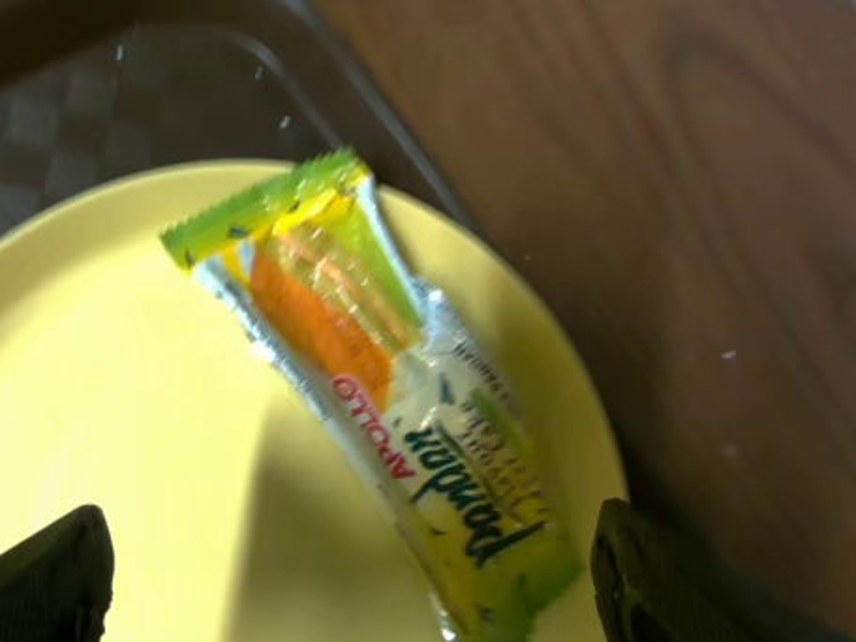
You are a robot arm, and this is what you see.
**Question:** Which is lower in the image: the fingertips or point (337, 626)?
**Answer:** point (337, 626)

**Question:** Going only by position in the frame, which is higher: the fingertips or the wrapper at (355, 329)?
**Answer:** the wrapper at (355, 329)

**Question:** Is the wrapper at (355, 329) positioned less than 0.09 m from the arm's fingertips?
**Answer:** yes

